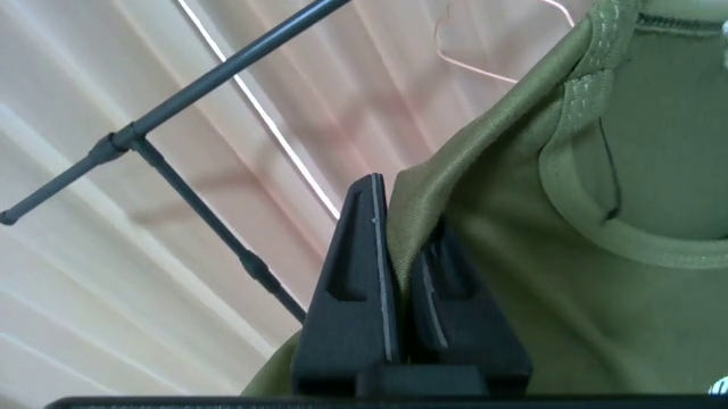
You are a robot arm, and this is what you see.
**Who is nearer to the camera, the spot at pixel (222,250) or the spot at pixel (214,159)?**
The spot at pixel (214,159).

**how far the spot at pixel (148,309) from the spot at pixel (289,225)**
17.8 inches.

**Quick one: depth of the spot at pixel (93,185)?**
30.2 inches.

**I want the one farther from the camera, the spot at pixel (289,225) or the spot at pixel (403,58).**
The spot at pixel (289,225).

